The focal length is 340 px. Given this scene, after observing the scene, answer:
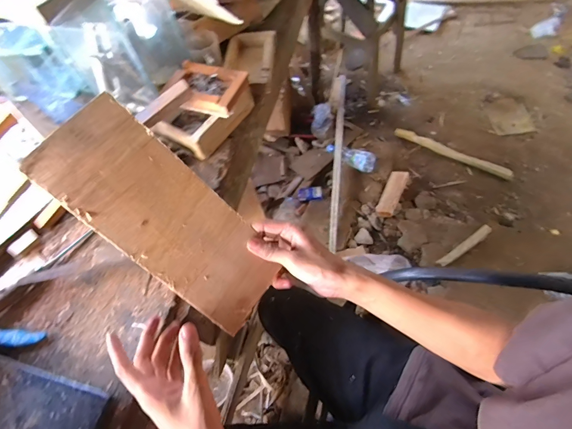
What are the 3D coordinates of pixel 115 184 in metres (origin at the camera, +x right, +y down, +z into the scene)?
(-0.179, -0.031, 0.356)

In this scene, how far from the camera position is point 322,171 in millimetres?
1584

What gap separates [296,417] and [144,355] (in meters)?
0.83

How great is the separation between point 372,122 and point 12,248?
1550 mm

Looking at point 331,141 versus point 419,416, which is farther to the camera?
point 331,141

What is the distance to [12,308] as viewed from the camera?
534 millimetres

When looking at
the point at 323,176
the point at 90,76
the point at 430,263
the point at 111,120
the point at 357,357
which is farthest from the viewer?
the point at 323,176

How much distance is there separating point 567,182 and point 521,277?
127.7 cm

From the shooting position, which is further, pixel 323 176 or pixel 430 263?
pixel 323 176

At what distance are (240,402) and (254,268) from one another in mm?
874

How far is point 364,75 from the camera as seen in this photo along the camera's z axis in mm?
1789

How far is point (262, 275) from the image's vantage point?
433mm

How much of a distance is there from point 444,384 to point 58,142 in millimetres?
582

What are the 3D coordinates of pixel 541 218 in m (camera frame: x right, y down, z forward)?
(1.026, 0.016, 1.365)

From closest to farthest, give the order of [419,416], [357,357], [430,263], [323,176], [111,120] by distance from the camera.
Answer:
[111,120]
[419,416]
[357,357]
[430,263]
[323,176]

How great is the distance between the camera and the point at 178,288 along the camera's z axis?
38.6 centimetres

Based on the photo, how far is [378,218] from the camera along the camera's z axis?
1.40 metres

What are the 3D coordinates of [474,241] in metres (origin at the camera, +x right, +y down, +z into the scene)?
(0.702, 0.102, 1.262)

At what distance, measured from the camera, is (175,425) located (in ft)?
1.06

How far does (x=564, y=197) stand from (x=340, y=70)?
1272 millimetres

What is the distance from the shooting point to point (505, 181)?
59.13 inches

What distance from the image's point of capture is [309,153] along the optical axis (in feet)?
5.34

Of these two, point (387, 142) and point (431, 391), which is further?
point (387, 142)
